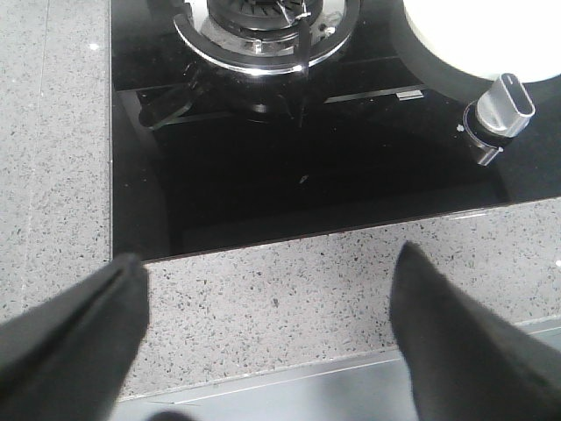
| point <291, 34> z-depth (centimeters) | 38.4 |
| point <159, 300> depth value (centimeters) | 29.3 |
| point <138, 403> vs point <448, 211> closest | point <138, 403> |
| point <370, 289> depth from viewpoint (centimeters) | 30.2 |
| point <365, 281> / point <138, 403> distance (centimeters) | 16.5 |
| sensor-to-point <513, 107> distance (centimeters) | 32.1 |
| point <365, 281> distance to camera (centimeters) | 30.4 |
